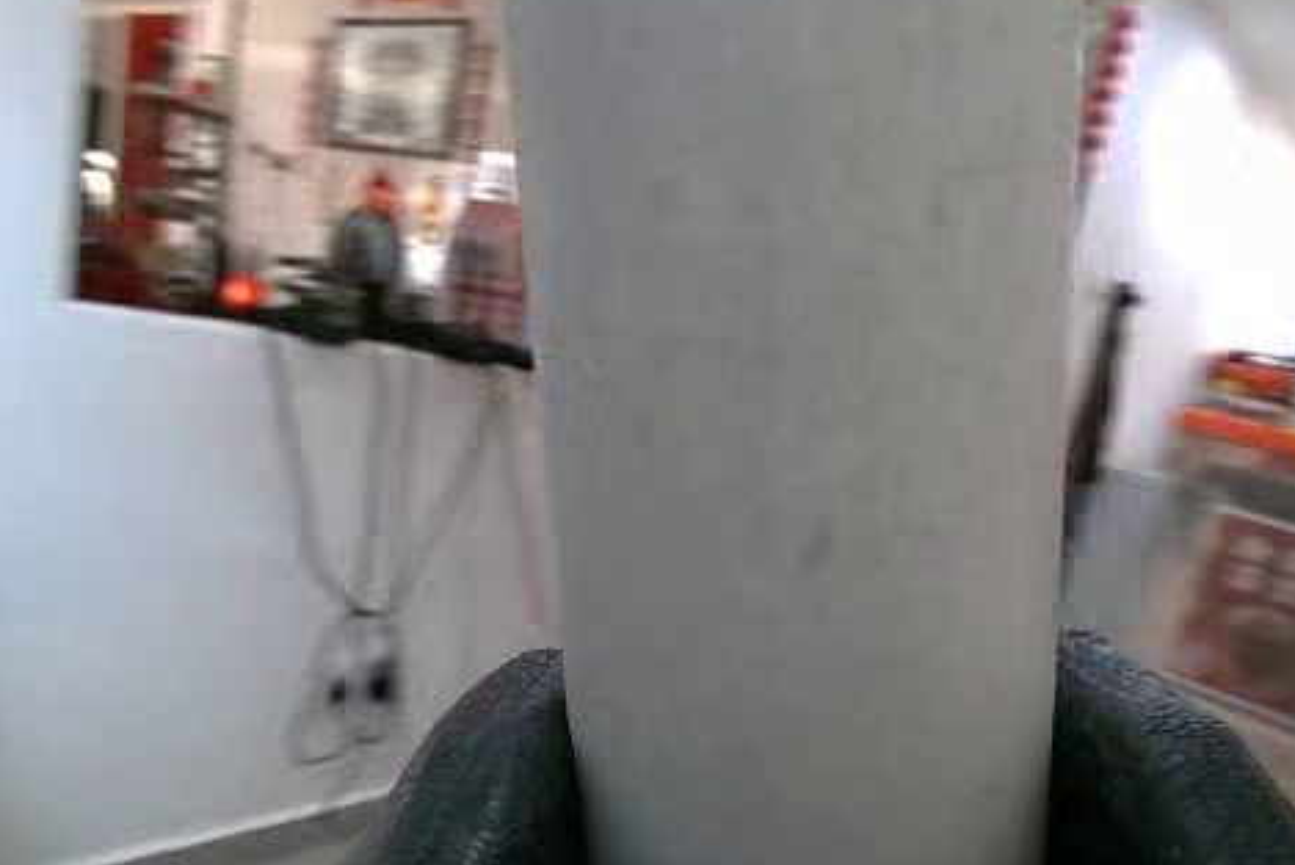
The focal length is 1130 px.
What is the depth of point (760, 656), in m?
0.068
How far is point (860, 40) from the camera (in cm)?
6.1
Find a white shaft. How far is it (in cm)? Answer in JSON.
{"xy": [799, 122], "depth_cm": 6.2}
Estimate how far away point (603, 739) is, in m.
0.076
